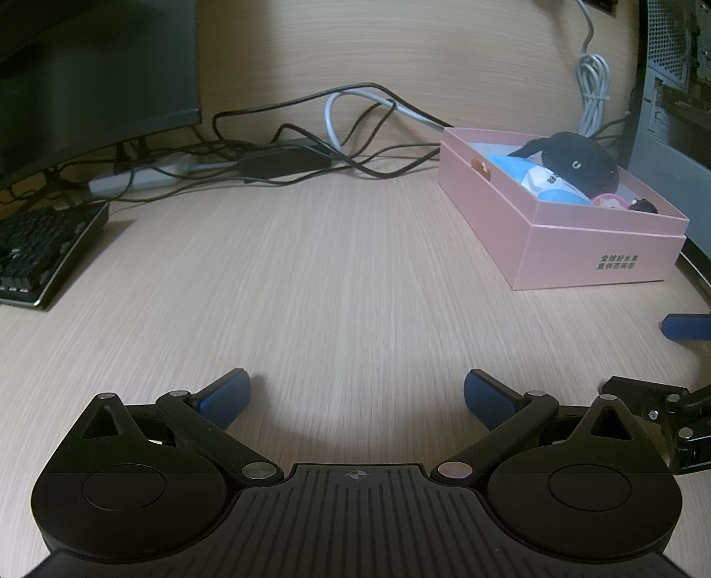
Question: Need depth of the desk at column 356, row 267 from the camera. Use cm.
Answer: ~22.7 cm.

Question: Need depth of the point at column 170, row 73 from the camera. Use cm.
Answer: ~23.0 cm.

Question: Need depth of the point at column 497, row 141 from the camera. Use cm.
Answer: ~31.8 cm.

Question: Need depth of the point at column 392, row 64 from the camera. Use cm.
Answer: ~34.1 cm.

Question: Need depth of the point at column 131, row 160 from the camera. Use cm.
Answer: ~35.9 cm.

Question: Need depth of the point at column 166, row 59 from the camera. Use cm.
Answer: ~22.1 cm.

